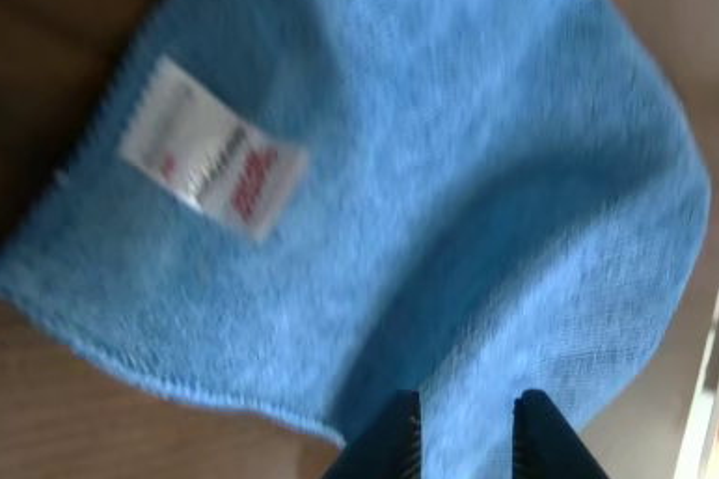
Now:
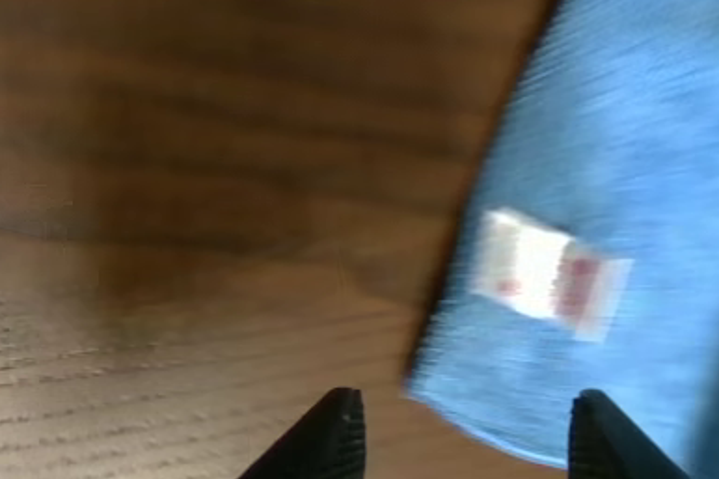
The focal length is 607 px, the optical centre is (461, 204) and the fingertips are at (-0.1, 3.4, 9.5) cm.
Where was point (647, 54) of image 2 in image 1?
out of view
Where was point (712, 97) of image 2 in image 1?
[431, 22]
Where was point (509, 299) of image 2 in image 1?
[162, 177]
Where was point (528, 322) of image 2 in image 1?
[179, 212]
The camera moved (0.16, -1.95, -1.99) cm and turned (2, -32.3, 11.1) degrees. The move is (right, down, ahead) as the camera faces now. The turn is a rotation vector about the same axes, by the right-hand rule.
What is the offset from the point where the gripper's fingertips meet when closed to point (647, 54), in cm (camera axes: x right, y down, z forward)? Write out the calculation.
Match in image 1: out of view, so can't triangulate
Depth ≈ 15.9 cm
Right of the camera = (x − centre x) × depth / focal length = (647 − 461) × 15.9 / 607 = 4.9 cm
Down from the camera = (y − centre y) × depth / focal length = (54 − 204) × 15.9 / 607 = -3.9 cm
Offset = (right, down, depth) − fingertips = (4.9, -3.9, 15.9) − (-0.1, 3.4, 9.5) = (5.0, -7.3, 6.4) cm
Would the fingertips close on that exact spot? no
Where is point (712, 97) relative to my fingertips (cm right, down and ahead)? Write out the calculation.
Match in image 1: (431, 22)
Lens distortion: small
With the camera's turn undone = (431, 22) rotated by (-2, 32.3, -11.1) degrees = (760, -2)
Disparity in y = -2 − 97 = -99 px
Pixels from centre = -2 − 204 = -206 px
Depth = (focal length × move down − pixels from centre × move ahead) / disparity = (607 × (-1.95) − (-206) × (-1.99)) / (-99) = (-1183.65 − 409.94) / (-99) = -1593.59 / (-99) = 16.1 cm
Right of the camera = (x − centre x) × depth / focal length = (712 − 461) × 16.1 / 607 = 6.7 cm
Down from the camera = (y − centre y) × depth / focal length = (97 − 204) × 16.1 / 607 = -2.8 cm
Offset = (right, down, depth) − fingertips = (6.7, -2.8, 16.1) − (-0.1, 3.4, 9.5) = (6.8, -6.2, 6.6) cm
Would the fingertips close on that exact spot? no
